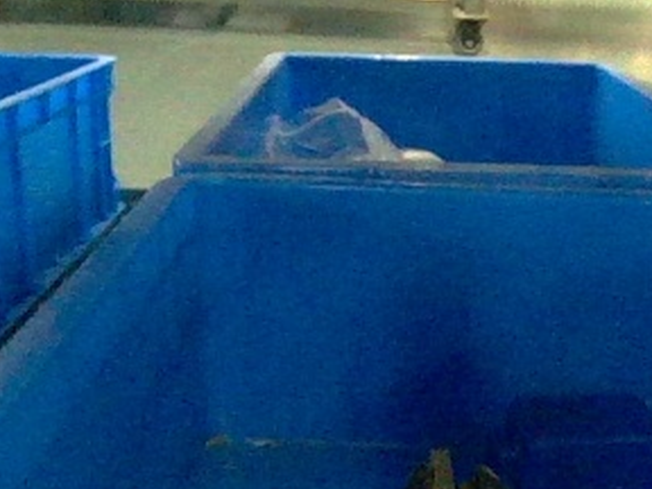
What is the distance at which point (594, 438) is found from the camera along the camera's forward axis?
0.445 m

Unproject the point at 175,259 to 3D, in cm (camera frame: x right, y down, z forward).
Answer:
(-7.2, 0.8, 44.5)

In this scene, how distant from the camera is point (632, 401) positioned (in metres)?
0.483

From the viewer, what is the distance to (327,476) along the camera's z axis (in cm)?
49.3

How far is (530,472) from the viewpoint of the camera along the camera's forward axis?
452mm

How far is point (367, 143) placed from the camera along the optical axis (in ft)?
2.276

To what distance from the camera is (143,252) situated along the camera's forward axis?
39.6 cm

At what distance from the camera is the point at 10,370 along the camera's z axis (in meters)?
0.284

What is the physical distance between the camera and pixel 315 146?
2.381 ft

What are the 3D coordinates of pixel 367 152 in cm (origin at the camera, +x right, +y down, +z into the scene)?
(3.1, -6.7, 68.4)

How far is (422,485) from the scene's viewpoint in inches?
3.80
